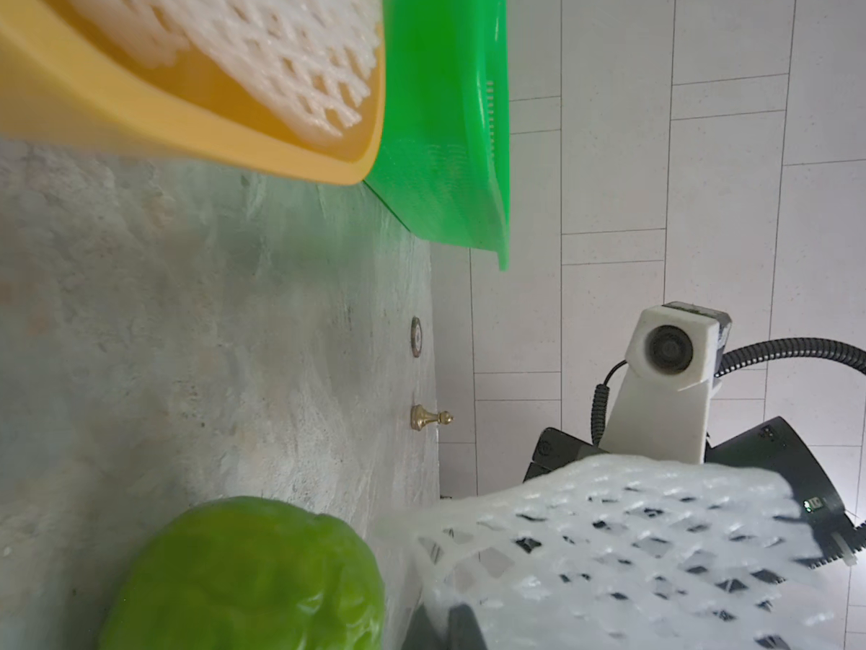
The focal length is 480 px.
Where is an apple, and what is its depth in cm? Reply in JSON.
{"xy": [236, 623], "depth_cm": 10.8}
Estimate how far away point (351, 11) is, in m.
0.131
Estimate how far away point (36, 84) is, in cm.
4.9
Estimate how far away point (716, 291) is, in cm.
60.7
